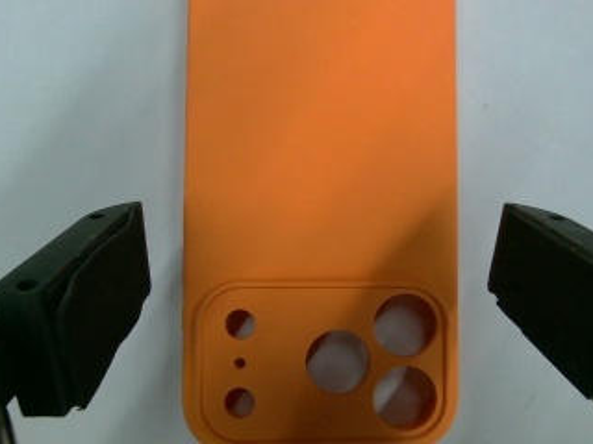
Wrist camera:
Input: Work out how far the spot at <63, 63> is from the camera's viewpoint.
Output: 11.6 centimeters
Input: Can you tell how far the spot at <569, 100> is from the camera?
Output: 12.5 centimeters
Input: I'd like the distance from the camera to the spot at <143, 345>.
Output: 11.4 centimeters
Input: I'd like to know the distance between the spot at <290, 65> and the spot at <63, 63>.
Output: 6.7 centimeters
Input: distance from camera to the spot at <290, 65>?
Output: 10.8 centimeters
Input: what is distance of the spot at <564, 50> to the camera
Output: 12.6 centimeters
